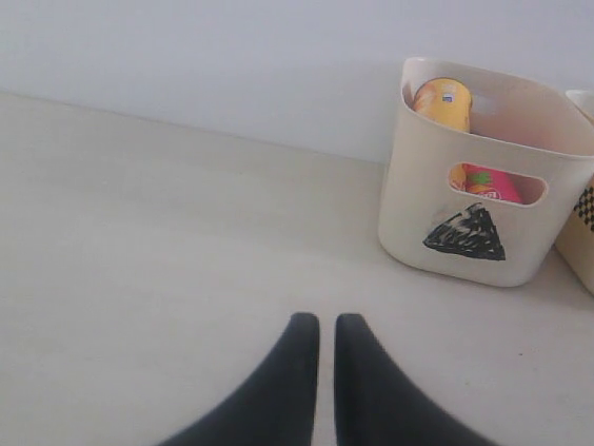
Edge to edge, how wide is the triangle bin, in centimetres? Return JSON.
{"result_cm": 15.8}
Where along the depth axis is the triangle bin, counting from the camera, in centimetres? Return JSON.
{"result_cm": 44.6}
